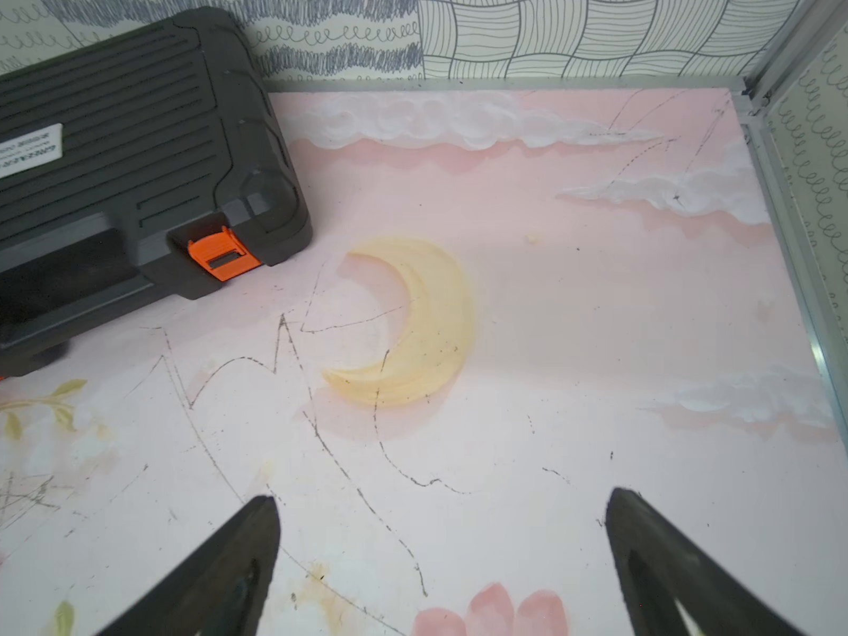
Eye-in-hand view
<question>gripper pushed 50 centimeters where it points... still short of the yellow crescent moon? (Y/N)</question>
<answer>N</answer>
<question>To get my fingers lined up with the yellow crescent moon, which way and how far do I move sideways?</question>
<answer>Left 1.9 centimeters</answer>
